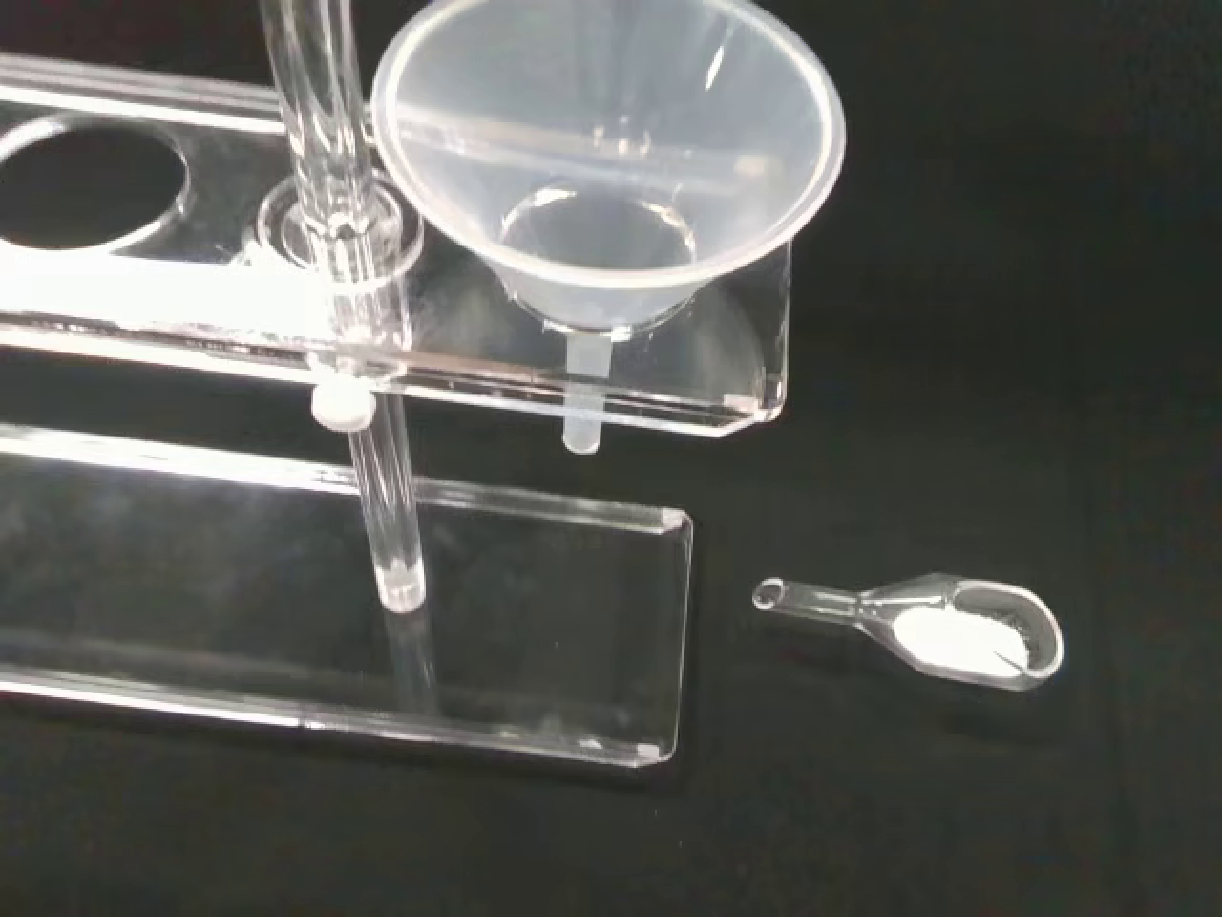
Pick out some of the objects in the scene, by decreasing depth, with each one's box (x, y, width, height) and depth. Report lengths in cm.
- glass weighing scoop: [752, 573, 312, 119]; 41.1 cm
- white powder: [894, 608, 135, 70]; 40.9 cm
- translucent plastic funnel: [372, 0, 472, 336]; 25.9 cm
- clear glass tube: [262, 0, 164, 613]; 21.8 cm

